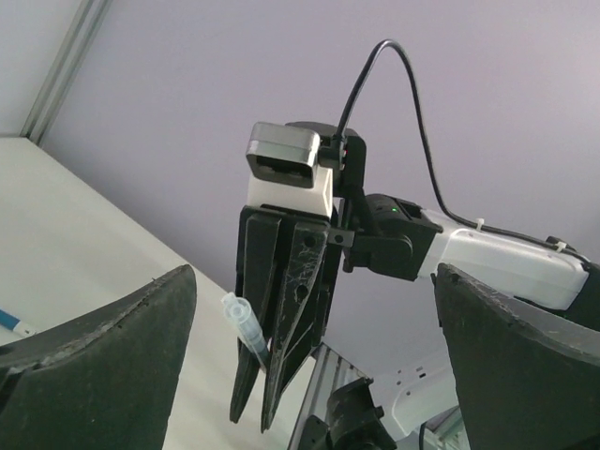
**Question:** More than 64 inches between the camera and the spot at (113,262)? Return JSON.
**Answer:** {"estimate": false}

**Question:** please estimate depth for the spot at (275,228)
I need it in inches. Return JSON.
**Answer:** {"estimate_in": 10.2}

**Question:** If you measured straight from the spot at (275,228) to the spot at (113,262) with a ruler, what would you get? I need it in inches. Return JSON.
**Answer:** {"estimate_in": 19.1}

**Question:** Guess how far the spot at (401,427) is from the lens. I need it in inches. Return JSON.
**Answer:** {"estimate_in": 17.7}

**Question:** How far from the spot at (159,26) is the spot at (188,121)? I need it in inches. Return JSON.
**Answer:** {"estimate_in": 6.9}

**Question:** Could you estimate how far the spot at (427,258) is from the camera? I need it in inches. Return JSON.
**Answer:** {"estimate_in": 14.3}

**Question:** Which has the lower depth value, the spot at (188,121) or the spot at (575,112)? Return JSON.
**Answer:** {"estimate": "spot at (575,112)"}

